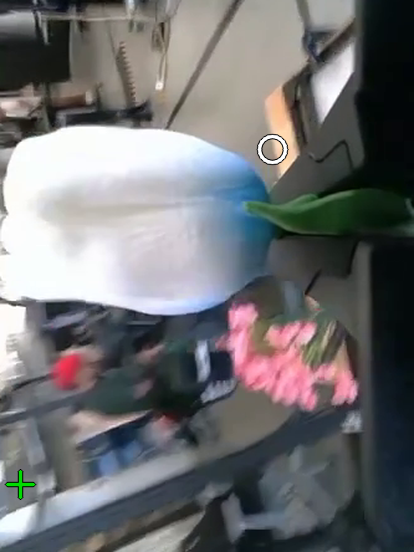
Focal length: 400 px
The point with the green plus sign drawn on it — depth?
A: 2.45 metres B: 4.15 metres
B
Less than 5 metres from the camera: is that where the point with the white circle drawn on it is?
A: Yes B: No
A
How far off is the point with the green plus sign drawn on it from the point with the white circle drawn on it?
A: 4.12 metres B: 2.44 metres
A
